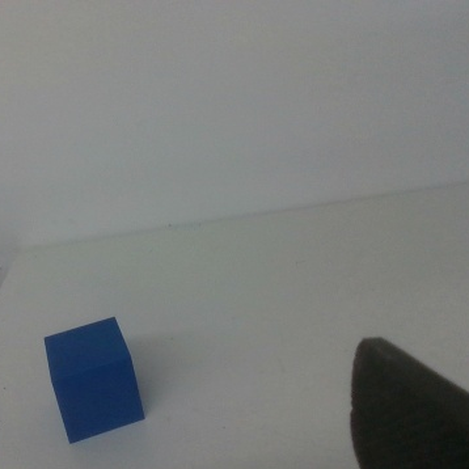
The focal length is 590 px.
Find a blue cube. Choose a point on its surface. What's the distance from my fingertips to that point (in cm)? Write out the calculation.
Where the fingertips would meet: pixel (177, 381), depth ≈ 11.9 cm
Blue cube: pixel (89, 358), depth ≈ 36.7 cm
Ahead = object depth - fingertip depth = 36.7 - 11.9 = 24.8 cm
Right of the fingertips ≈ -4.6 cm
Down from the fingertips ≈ 4.5 cm
Straight-line distance = sqrt(ahead^2 + right^2 + down^2) = sqrt(24.8^2 + (-4.6)^2 + 4.5^2) = 25.6 cm
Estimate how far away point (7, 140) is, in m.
0.61
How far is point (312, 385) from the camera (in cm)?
38.8
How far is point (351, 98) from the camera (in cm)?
58.3
